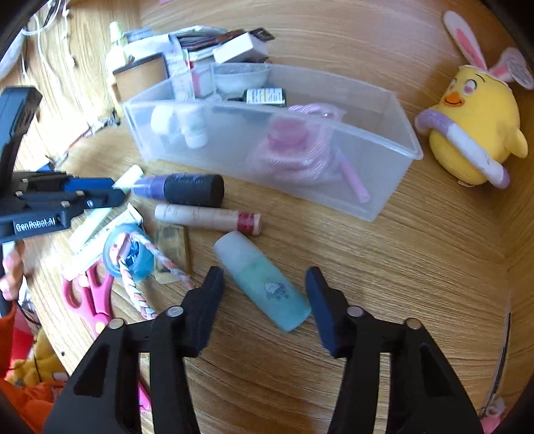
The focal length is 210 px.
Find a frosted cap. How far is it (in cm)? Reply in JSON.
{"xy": [234, 250], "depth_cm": 12.3}
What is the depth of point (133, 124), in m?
0.167
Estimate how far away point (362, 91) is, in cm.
18.9
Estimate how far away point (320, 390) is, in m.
0.083
